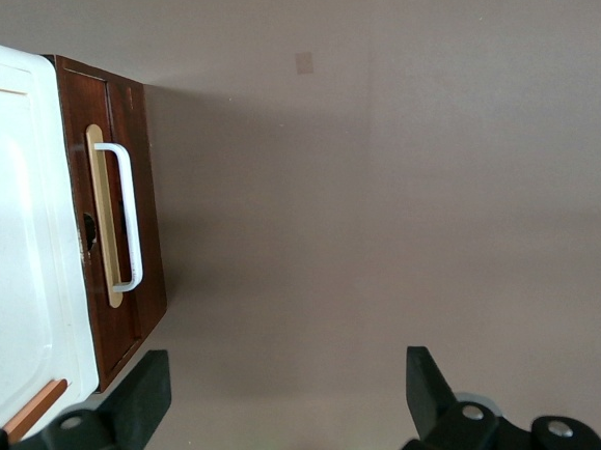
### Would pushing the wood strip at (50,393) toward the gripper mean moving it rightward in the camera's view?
yes

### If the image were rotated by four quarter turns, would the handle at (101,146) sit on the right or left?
left

